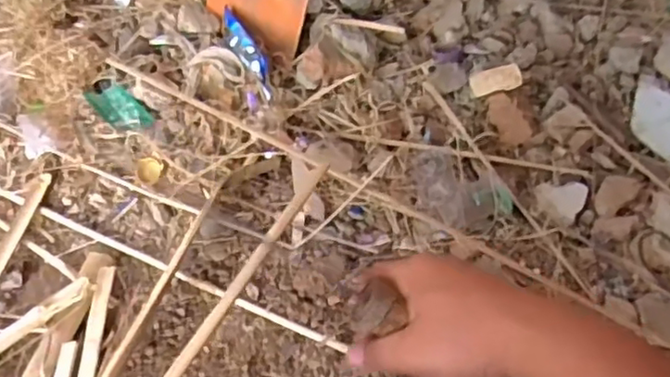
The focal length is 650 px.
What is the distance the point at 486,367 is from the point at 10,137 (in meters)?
0.903

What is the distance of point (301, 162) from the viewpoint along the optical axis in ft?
3.225

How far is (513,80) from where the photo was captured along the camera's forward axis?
1015 mm

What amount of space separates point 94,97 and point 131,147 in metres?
0.117

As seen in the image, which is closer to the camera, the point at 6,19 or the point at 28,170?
the point at 28,170

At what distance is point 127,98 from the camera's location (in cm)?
102.9

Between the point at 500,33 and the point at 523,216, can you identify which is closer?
the point at 523,216

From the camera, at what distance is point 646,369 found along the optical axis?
1.050 feet

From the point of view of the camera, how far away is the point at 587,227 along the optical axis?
37.68 inches

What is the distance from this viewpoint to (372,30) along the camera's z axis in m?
1.102

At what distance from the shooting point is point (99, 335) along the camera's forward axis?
2.744 feet

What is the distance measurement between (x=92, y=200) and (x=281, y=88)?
0.336m

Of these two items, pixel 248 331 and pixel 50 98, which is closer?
pixel 248 331

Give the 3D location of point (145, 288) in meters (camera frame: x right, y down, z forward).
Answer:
(-0.258, 0.136, 0.889)

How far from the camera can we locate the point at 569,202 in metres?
0.954

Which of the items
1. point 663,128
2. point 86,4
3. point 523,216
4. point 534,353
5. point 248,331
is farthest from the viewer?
point 86,4

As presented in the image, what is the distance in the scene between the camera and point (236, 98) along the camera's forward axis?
104.8 cm

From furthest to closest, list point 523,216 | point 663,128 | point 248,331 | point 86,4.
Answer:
point 86,4, point 663,128, point 523,216, point 248,331

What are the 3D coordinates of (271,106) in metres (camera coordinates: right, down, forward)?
(-0.098, -0.127, 1.011)

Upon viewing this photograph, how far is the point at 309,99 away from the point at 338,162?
0.131m

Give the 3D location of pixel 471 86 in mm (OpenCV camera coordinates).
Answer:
(216, -162, 1041)

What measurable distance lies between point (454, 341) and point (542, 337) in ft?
0.157

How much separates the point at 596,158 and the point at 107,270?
733mm
